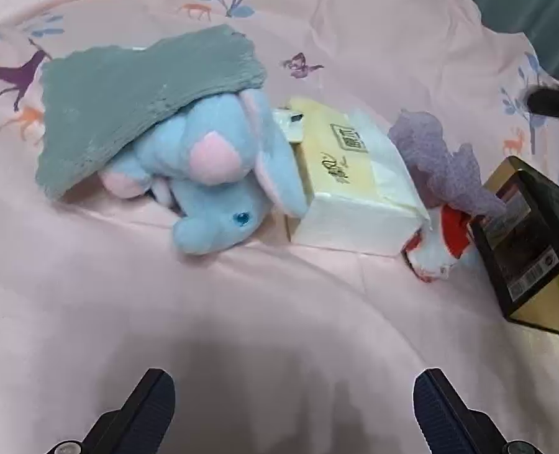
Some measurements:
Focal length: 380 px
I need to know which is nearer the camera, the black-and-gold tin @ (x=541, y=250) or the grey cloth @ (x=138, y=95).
Closer: the grey cloth
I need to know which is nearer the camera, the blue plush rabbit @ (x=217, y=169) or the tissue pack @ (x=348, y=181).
Closer: the blue plush rabbit
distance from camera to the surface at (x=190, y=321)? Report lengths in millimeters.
Depth: 184 mm.
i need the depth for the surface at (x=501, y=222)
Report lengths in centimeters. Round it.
32 cm.
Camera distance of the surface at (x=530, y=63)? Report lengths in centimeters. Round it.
The camera is 62 cm from the surface at (x=530, y=63).
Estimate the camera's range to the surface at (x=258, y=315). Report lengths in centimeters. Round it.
20 cm from the camera.
